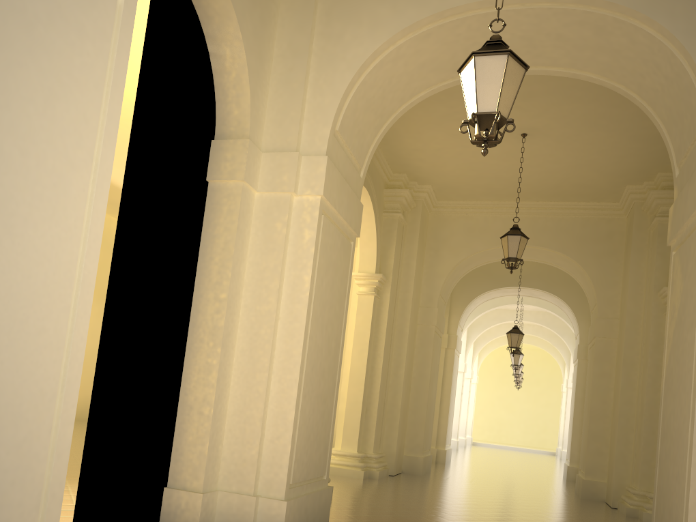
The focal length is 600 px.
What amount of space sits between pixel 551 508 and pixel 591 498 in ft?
8.74

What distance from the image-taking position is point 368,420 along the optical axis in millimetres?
12360

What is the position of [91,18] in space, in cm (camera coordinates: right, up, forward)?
(-128, 119, 321)

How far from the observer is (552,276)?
18.2 meters

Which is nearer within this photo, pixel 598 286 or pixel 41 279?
pixel 41 279

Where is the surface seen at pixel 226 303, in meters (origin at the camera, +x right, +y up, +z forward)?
(-1.22, -0.42, 5.98)

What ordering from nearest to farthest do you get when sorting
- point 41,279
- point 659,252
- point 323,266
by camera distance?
point 41,279, point 323,266, point 659,252

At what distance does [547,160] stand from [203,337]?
8.54m

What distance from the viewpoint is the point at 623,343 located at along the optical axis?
12216 mm

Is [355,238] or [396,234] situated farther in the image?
[396,234]

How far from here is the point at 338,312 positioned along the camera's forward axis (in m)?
7.16

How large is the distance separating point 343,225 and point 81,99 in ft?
14.1

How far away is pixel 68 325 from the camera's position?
303cm

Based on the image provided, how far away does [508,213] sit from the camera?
14471mm

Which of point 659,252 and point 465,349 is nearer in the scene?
point 659,252

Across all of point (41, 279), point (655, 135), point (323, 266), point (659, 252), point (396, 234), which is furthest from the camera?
point (396, 234)

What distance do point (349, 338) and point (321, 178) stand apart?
276 inches

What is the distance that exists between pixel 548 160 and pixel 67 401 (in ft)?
35.7

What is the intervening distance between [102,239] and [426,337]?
37.4 feet

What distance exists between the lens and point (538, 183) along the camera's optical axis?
43.2ft

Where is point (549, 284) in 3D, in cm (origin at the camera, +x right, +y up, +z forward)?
(609, -73, 1818)

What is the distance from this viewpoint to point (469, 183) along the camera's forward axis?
536 inches

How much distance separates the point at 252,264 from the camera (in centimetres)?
635
